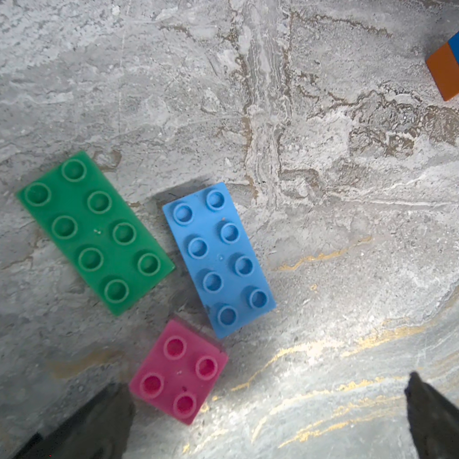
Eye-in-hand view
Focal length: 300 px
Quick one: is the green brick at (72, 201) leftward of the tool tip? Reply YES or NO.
YES
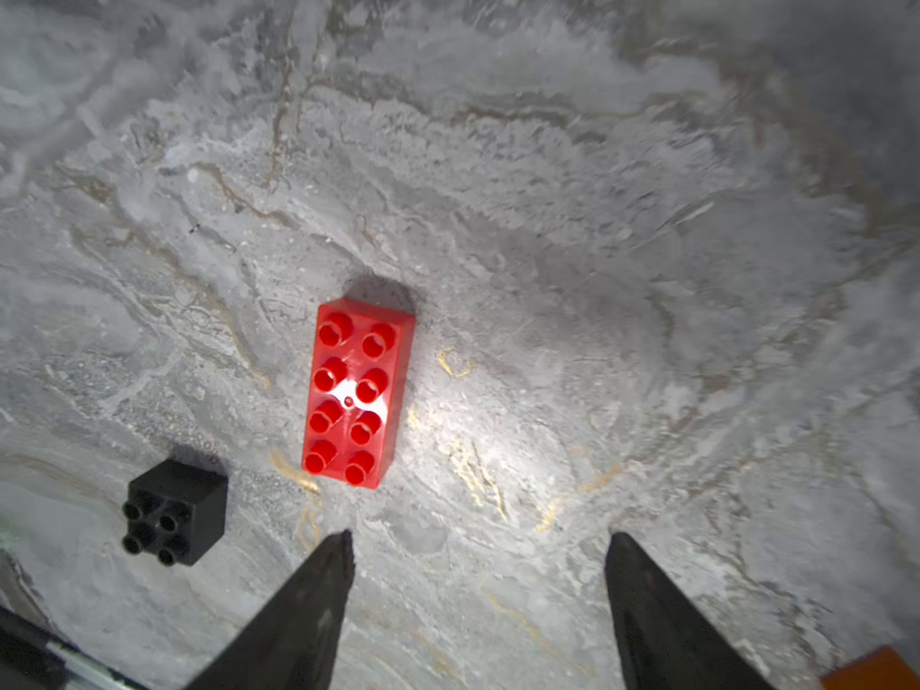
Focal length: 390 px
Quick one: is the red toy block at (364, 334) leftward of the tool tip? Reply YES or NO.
YES
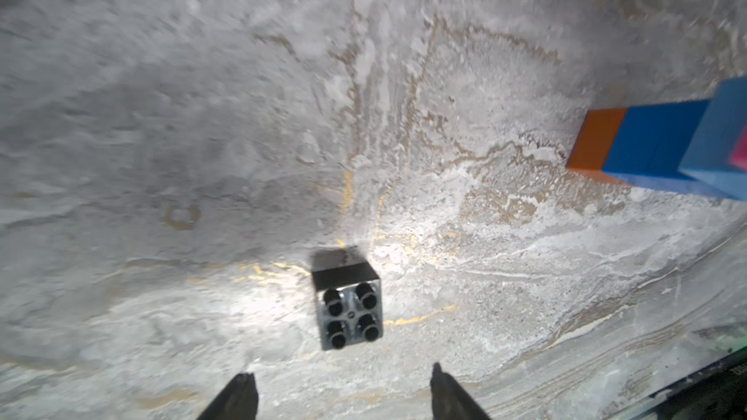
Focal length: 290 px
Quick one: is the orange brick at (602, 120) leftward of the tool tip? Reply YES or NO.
NO
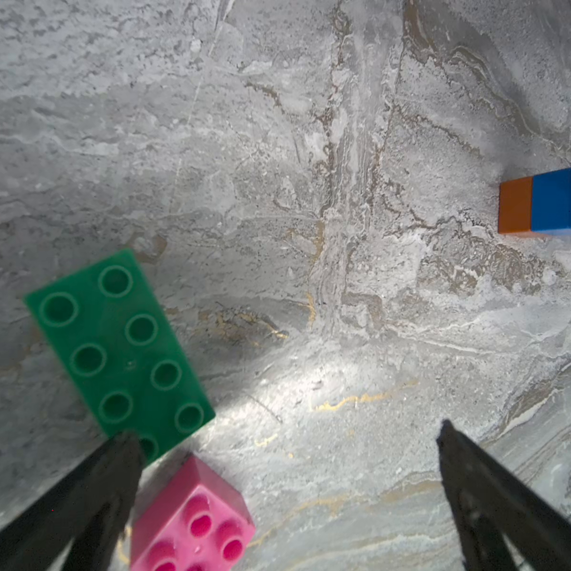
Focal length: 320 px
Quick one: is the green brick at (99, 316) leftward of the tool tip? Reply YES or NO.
YES
